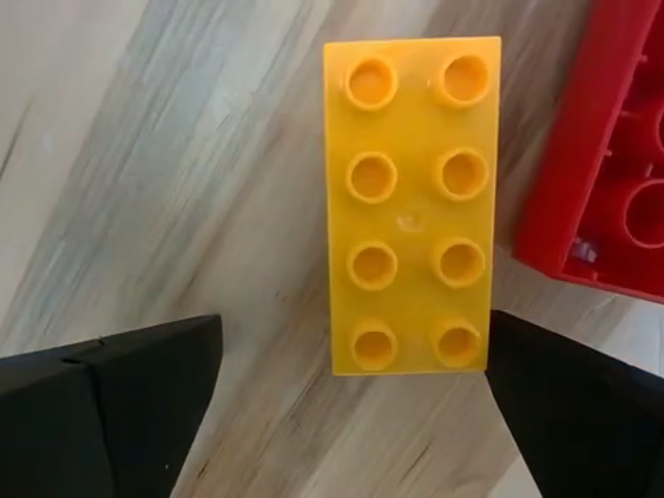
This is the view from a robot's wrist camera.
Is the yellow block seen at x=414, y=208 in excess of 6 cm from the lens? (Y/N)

Y.

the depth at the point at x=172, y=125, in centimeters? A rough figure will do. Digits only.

9

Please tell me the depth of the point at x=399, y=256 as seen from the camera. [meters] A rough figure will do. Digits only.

0.08

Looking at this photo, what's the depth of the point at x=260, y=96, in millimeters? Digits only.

94

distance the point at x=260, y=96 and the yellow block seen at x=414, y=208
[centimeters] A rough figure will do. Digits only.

4

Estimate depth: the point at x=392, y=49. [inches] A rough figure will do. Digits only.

3

